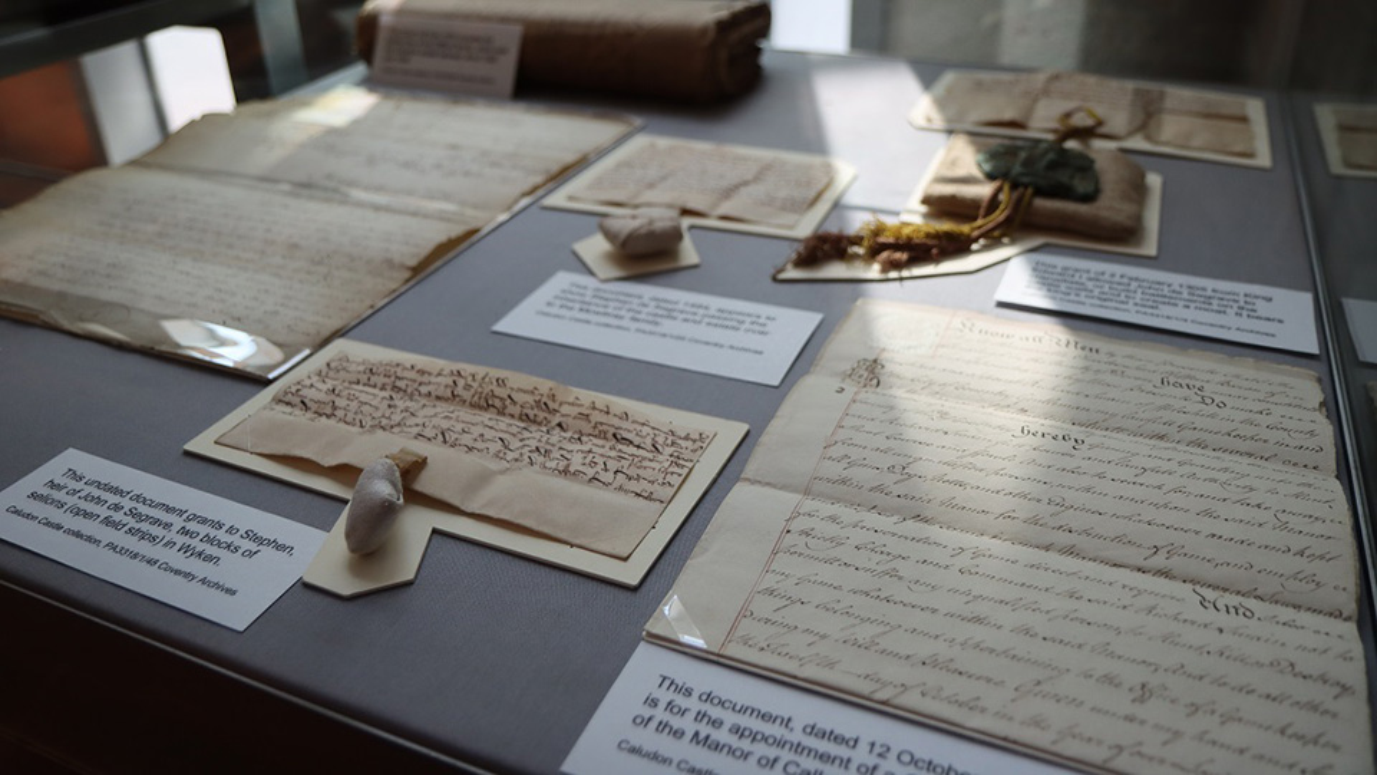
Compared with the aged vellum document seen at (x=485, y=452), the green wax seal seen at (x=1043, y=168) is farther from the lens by 19.3cm.
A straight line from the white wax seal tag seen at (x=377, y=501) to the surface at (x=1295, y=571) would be 34.1cm long.
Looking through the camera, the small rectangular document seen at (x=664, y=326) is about 72.1cm away.
